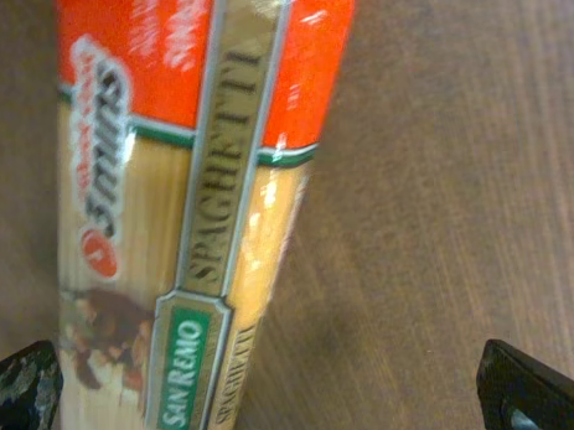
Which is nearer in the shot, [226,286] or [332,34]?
[332,34]

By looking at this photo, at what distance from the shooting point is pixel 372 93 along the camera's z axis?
4.98 inches

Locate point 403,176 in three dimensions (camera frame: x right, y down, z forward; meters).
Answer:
(0.039, -0.013, 0.135)

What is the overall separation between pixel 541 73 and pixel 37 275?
0.22 metres

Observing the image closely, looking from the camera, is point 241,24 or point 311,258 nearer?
point 241,24

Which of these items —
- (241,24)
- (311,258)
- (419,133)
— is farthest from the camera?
(311,258)

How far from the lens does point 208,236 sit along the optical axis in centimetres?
12.2

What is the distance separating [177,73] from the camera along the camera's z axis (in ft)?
0.33

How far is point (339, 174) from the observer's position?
0.14 m

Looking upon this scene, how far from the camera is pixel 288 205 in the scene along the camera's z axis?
0.13 metres

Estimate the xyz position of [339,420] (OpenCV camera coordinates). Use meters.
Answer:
(0.024, 0.095, 0.186)

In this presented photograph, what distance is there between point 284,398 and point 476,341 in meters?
0.09

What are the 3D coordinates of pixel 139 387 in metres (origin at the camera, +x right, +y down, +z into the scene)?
(-0.059, 0.069, 0.158)

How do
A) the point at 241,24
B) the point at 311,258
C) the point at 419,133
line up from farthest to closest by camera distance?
the point at 311,258, the point at 419,133, the point at 241,24

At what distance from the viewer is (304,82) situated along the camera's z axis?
105 millimetres

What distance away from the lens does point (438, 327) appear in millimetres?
155

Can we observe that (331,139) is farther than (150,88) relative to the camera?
Yes

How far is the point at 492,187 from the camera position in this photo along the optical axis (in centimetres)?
13.0

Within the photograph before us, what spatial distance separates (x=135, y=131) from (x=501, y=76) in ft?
0.35

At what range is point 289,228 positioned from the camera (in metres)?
0.14

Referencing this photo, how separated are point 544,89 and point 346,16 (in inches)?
2.42

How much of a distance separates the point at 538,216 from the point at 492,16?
63 millimetres

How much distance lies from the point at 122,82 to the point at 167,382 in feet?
0.36
